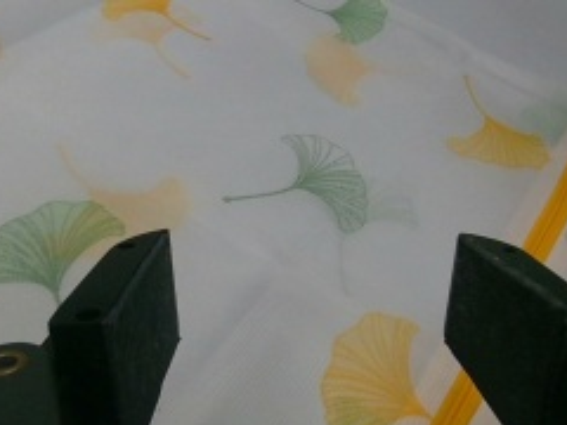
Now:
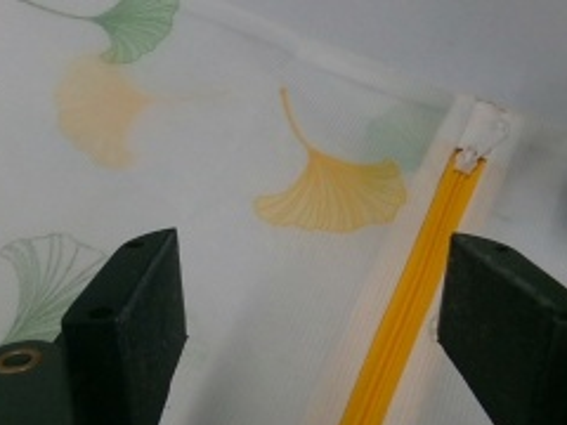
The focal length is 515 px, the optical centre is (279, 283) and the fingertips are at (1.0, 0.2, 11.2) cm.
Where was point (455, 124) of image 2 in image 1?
out of view
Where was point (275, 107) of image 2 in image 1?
[460, 86]
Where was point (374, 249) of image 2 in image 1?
[528, 184]
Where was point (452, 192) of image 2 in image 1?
out of view
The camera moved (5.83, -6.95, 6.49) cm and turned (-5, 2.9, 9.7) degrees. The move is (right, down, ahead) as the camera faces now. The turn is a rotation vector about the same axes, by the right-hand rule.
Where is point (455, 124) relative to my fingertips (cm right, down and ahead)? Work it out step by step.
In image 1: out of view, so can't triangulate
Estimated depth ≈ 19.1 cm
Right of the camera = (x − centre x) × depth / focal length = (455 − 279) × 19.1 / 515 = 6.5 cm
Down from the camera = (y − centre y) × depth / focal length = (124 − 283) × 19.1 / 515 = -5.9 cm
From the fingertips = (right, down, depth) − fingertips = (6.5, -5.9, 19.1) − (1.0, 0.2, 11.2) = (5.5, -6.1, 7.9) cm
Is that point where the fingertips would close? no
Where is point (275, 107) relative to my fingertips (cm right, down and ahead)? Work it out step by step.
In image 1: (460, 86)
Lens distortion: small
Corrected for the turn = (460, 86) rotated by (5, -2.9, -9.7) degrees = (398, 9)
Disparity in x = 398 − 275 = 123 px
Pixels from centre = 398 − 279 = 119 px
Depth = (focal length × move right − pixels from centre × move ahead) / disparity = (515 × 5.83 − 119 × 6.49) / 123 = (3002.45 − 772.31) / 123 = 2230.14 / 123 = 18.1 cm
Right of the camera = (x − centre x) × depth / focal length = (275 − 279) × 18.1 / 515 = -0.1 cm
Down from the camera = (y − centre y) × depth / focal length = (107 − 283) × 18.1 / 515 = -6.2 cm
From the fingertips = (right, down, depth) − fingertips = (-0.1, -6.2, 18.1) − (1.0, 0.2, 11.2) = (-1.1, -6.4, 6.9) cm
Is that point where the fingertips would close? no
